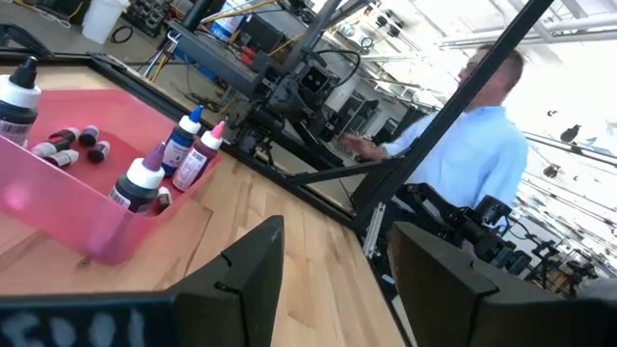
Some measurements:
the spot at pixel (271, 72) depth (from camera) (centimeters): 57.5
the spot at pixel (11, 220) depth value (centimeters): 21.8
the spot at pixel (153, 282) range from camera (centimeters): 25.2
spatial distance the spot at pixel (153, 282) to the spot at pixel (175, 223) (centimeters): 8.3
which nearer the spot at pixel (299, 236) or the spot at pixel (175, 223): spot at pixel (175, 223)
